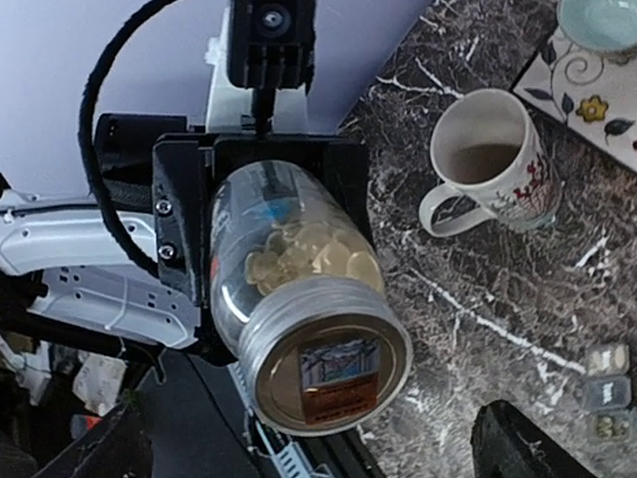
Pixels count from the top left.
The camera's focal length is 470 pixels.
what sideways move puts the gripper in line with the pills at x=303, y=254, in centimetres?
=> left 0.2
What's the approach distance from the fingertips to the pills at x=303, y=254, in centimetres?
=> 3.9
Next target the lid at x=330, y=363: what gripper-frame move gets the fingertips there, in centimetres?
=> right 0.4, up 1.3, forward 0.9
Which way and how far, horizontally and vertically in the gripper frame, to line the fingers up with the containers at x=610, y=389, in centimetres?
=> right 24.9, down 19.5
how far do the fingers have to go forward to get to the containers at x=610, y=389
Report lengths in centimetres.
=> 15.0
